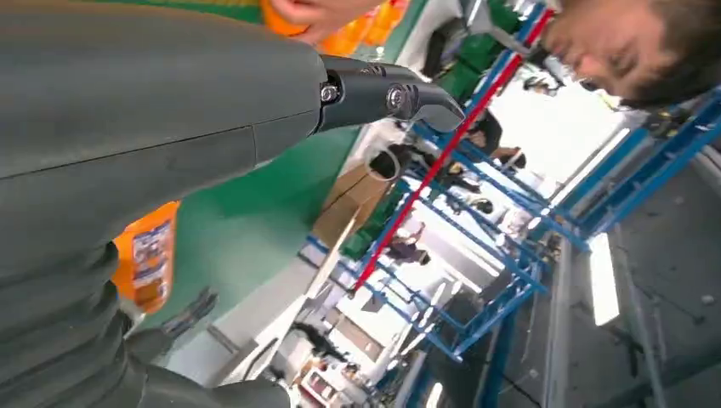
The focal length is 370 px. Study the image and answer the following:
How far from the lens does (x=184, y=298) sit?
28.54 inches
